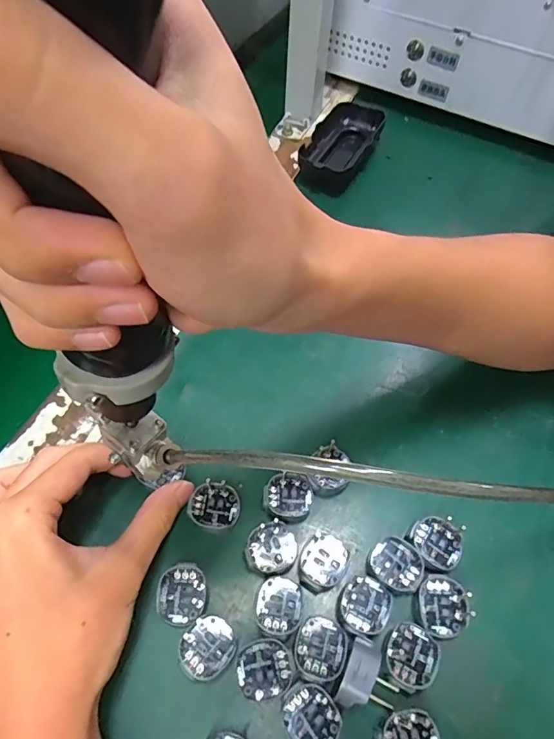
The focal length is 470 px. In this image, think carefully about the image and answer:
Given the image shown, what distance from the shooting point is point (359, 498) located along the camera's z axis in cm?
27.7

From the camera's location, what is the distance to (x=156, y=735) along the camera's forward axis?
0.217m

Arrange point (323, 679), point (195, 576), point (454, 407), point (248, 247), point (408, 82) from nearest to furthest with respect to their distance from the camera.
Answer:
point (248, 247) → point (323, 679) → point (195, 576) → point (454, 407) → point (408, 82)

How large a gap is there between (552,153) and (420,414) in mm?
327

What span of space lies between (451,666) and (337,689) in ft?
0.188

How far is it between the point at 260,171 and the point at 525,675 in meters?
0.268

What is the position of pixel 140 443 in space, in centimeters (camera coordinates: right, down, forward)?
(-5.8, 3.1, 19.8)

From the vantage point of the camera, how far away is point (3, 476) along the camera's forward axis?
0.822 feet

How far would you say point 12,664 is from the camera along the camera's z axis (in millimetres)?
181

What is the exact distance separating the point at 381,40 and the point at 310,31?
9.0 centimetres

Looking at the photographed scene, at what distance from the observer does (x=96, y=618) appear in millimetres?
198

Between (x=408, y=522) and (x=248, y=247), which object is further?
(x=408, y=522)

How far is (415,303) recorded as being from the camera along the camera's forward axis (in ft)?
0.575

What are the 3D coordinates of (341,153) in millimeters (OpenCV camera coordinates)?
(66, -223, 484)

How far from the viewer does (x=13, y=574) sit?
0.193 m

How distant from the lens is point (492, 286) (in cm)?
20.0

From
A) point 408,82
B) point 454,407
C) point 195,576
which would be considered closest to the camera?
point 195,576

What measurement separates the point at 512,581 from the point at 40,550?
0.776 feet

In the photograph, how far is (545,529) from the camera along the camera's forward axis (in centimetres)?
26.8

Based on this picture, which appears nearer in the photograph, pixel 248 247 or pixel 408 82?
pixel 248 247

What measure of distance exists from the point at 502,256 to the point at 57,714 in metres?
0.259

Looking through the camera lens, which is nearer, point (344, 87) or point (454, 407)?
point (454, 407)

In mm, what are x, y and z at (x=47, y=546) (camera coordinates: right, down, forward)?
(-100, 77, 204)
